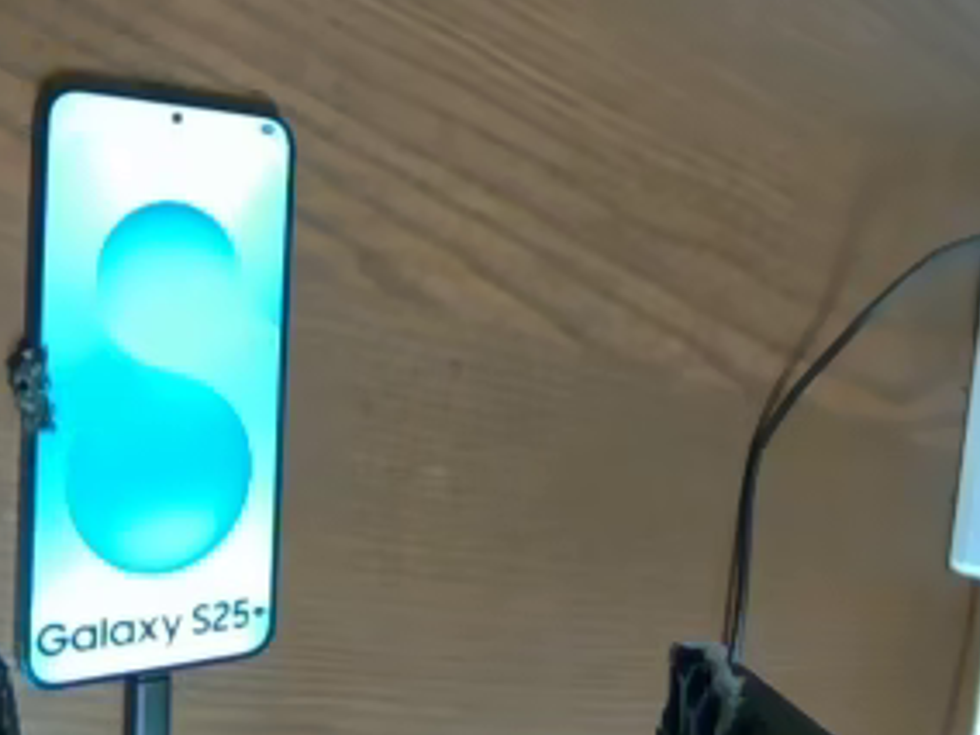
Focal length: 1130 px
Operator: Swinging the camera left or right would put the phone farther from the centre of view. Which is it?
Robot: right
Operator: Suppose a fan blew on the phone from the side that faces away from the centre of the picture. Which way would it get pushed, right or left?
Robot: right
